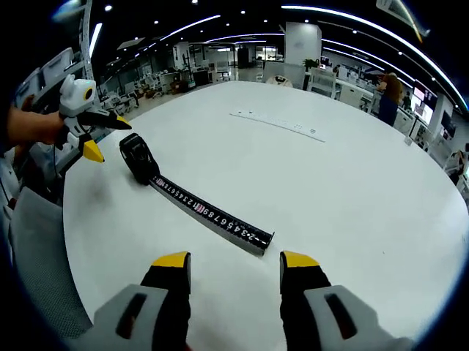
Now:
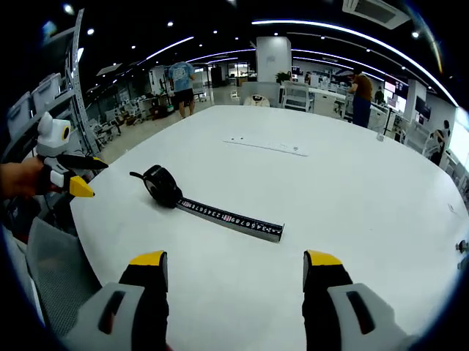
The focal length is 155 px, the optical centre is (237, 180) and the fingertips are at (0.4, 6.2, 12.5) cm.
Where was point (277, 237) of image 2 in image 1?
[260, 248]
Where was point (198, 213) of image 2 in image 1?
[169, 195]
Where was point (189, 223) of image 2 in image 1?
[159, 205]
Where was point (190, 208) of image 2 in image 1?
[163, 187]
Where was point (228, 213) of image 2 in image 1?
[201, 202]
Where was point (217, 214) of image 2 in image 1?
[188, 200]
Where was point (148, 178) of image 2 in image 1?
[122, 148]
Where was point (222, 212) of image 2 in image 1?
[195, 199]
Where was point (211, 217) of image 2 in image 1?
[181, 203]
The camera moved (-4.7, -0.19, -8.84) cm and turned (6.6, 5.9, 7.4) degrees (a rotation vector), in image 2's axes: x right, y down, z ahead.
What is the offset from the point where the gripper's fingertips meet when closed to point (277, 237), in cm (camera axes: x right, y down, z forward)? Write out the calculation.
In image 1: (260, 248)
Lens distortion: small
With the camera's turn undone = (260, 248) rotated by (-6.6, -5.9, -7.4) degrees = (255, 267)
Disparity in y = 267 - 237 = 30 px
Pixels from centre = 267 - 180 = 87 px
Depth = (focal length * move down - pixels from centre * move ahead) / disparity = (155 * (-0.19) - 87 * (-8.84)) / 30 = (-29.45 - (-769.08)) / 30 = 739.63 / 30 = 24.7 cm
Right of the camera ~ 6.9 cm
Down from the camera ~ 9.7 cm
From the fingertips = (right, down, depth) - fingertips = (6.9, 9.7, 24.7) - (0.4, 6.2, 12.5) = (6.5, 3.5, 12.2) cm
Between the fingers? no
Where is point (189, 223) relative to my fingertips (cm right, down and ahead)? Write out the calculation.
In image 1: (159, 205)
Lens distortion: too large to triangulate
Depth by eye ~ 29.0 cm
Right of the camera ~ -9.5 cm
Down from the camera ~ 8.5 cm
From the fingertips = (right, down, depth) - fingertips = (-9.5, 8.5, 29.0) - (0.4, 6.2, 12.5) = (-9.9, 2.3, 16.5) cm
Between the fingers? no
